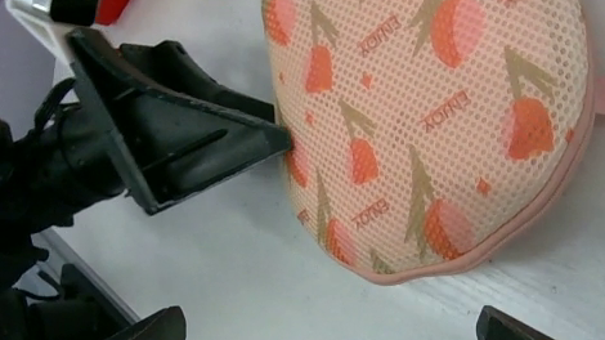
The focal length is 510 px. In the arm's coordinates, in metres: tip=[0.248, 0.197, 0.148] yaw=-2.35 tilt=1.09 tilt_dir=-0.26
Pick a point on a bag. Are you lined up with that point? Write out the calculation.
Bag: pixel (440, 94)
Where the gripper would land, going straight down: (518, 278)
Offset right in the image ≈ -0.008 m
Offset up in the image ≈ 0.079 m
Image right, in the arm's axes = (cos(yaw), sin(yaw)) = (cos(-2.35), sin(-2.35)) = (-0.703, -0.711)
Image up, in the arm's axes = (-sin(yaw), cos(yaw)) = (0.711, -0.703)
Move = offset right · image right + offset up · image up = -0.008 · (-0.703, -0.711) + 0.079 · (0.711, -0.703) = (0.062, -0.050) m
Goal = tip + move = (0.248, 0.197) + (0.062, -0.050) = (0.310, 0.147) m
Distance to move = √(0.062² + (-0.050)²) = 0.080 m
Lined up (within 0.02 m)? 0.080 ≥ 0.02, so no
